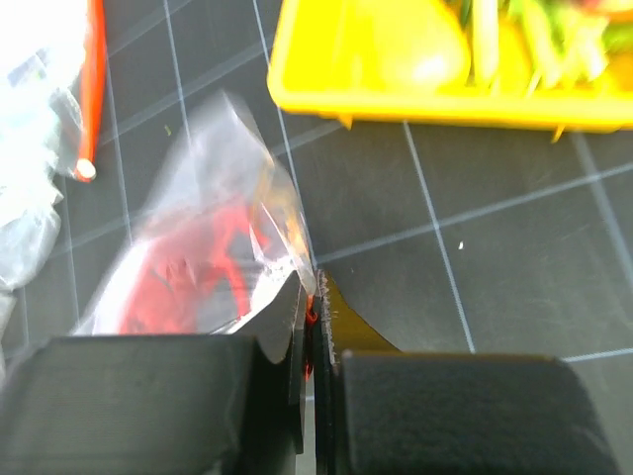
The estimated depth of pixel column 475, row 289 from the camera is 274 millimeters.
Of pixel column 360, row 347 and pixel column 548, row 351, the shallower in depth is pixel column 360, row 347.
Pixel column 468, row 163 has a depth from the camera of 283 millimeters.
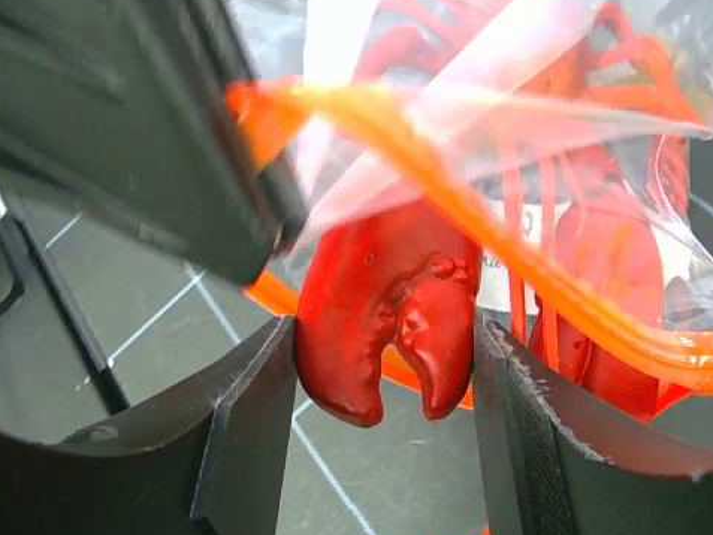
The estimated depth of pixel column 50, row 96 from the camera is 89 millimeters.
Of pixel column 580, row 286 and pixel column 153, row 511, the shallower in depth is pixel column 153, row 511.
Pixel column 177, row 136 has a depth from the camera of 87 millimeters.
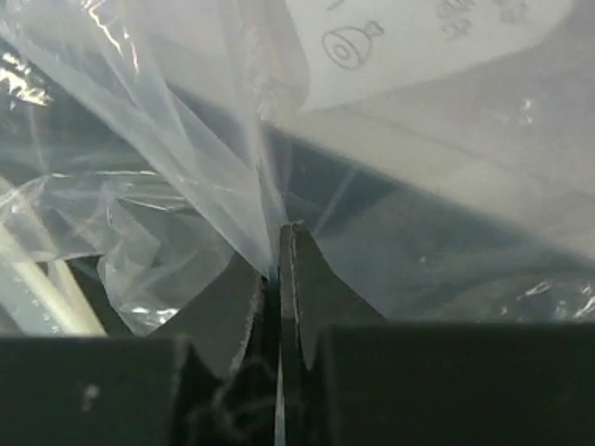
The estimated depth of pixel column 219, row 333 from the camera is 85 millimeters.
Of pixel column 493, row 347 and pixel column 218, row 252, the shallower in depth is pixel column 493, row 347.
Pixel column 516, row 272 has a depth from the camera of 200 millimeters.
